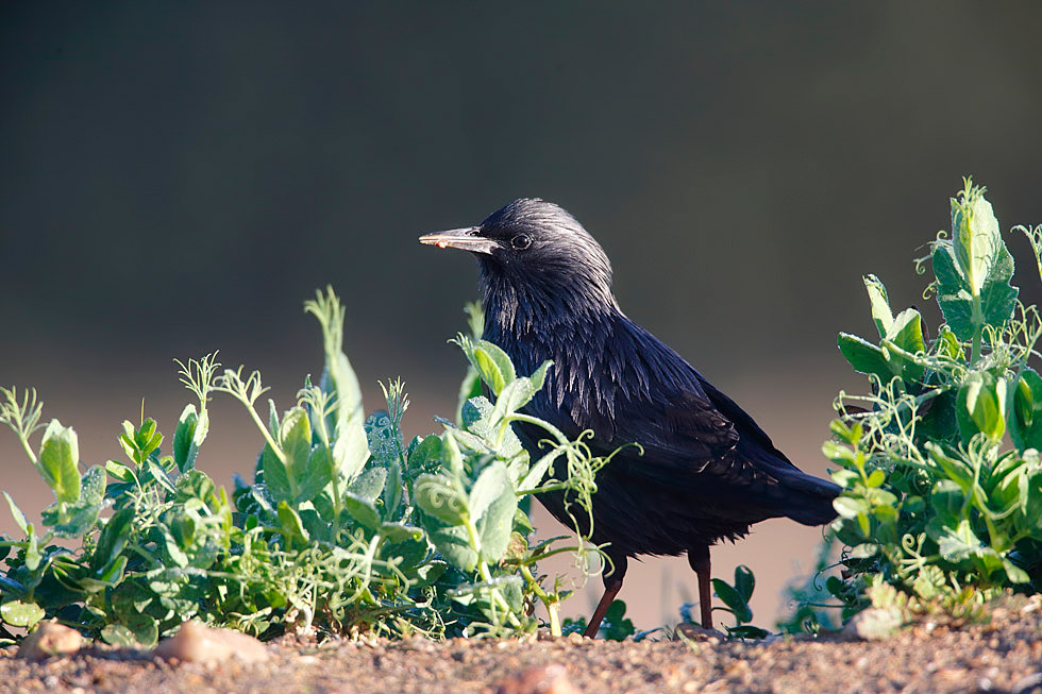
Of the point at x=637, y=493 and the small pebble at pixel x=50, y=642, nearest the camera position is the small pebble at pixel x=50, y=642.
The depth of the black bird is 26.2in.
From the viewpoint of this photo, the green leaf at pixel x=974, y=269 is 22.2in away.
